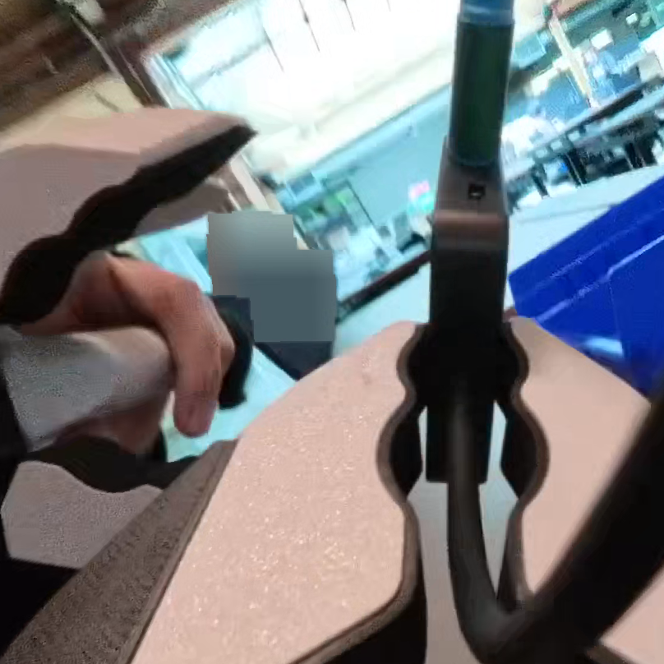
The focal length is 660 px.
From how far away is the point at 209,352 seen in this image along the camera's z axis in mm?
233

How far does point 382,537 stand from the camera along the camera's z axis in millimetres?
78

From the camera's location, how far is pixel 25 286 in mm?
168

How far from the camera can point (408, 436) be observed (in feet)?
0.330

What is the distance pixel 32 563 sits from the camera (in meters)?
0.180
